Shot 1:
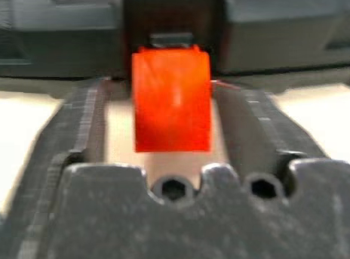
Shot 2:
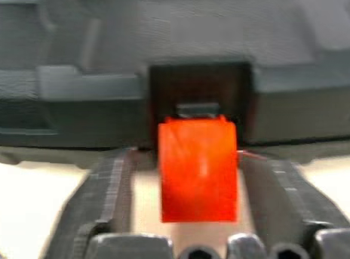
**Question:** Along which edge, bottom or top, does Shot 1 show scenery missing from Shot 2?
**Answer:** Bottom.

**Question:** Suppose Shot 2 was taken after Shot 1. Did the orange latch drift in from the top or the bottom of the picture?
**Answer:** The top.

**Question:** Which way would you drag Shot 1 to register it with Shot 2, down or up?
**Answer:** Down.

